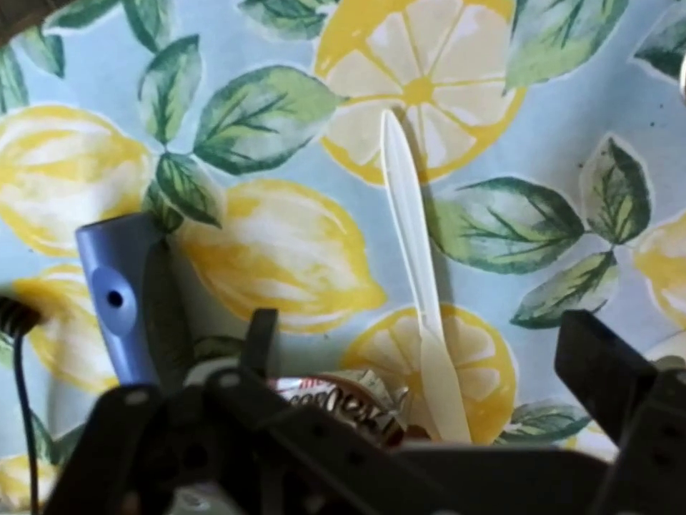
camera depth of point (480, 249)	200 millimeters
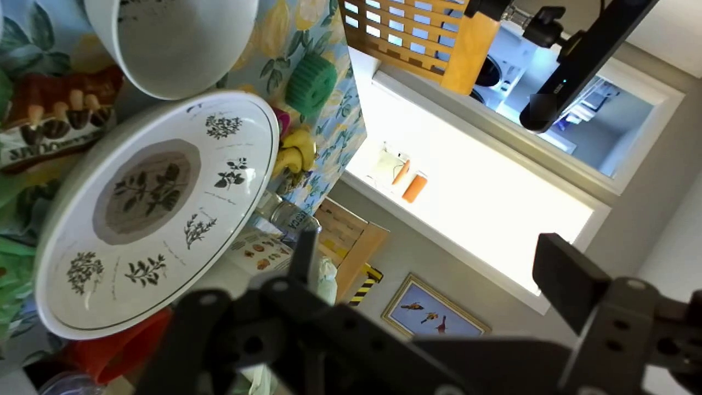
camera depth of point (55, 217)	325 millimeters
